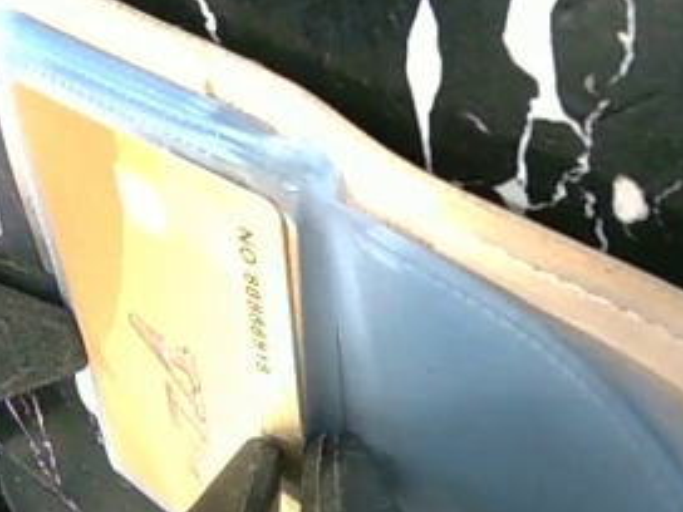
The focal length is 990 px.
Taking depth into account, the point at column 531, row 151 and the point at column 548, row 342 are 0.8 in apart.
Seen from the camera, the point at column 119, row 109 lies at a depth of 5.3 in.
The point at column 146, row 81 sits 5.3 in from the camera.
